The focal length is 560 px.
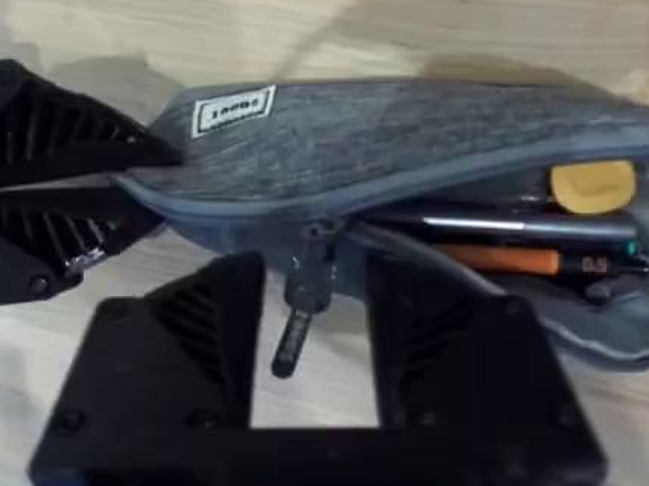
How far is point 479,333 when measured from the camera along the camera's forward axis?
14.0 centimetres

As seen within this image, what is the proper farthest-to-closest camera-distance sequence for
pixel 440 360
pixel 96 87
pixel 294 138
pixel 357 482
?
pixel 96 87, pixel 294 138, pixel 440 360, pixel 357 482

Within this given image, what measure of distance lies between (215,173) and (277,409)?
0.16m

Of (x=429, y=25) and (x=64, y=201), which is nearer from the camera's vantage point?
(x=64, y=201)

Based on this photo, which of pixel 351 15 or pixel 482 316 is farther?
pixel 351 15

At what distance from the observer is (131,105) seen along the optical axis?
0.918ft

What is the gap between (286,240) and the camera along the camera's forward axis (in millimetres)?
219

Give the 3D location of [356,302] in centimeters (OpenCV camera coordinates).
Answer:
(1.6, 3.1, 28.9)

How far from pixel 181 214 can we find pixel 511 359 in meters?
0.12

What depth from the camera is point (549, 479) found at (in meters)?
0.10

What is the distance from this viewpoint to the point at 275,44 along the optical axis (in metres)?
0.26

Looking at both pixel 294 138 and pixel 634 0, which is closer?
pixel 294 138

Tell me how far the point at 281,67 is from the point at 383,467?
0.21m

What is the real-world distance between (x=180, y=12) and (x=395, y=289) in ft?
0.60

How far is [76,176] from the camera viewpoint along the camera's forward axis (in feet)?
0.71

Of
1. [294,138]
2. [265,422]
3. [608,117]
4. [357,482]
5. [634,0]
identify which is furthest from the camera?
[265,422]

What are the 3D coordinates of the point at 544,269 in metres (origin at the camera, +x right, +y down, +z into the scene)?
(0.089, 0.011, 0.229)

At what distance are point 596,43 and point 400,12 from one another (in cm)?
8.6

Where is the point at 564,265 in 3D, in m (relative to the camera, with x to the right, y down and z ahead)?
(0.097, 0.009, 0.227)

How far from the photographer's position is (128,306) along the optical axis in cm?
14.9

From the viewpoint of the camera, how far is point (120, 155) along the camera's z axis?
213 millimetres

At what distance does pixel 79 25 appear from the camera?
273mm

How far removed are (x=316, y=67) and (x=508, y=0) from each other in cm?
8.9
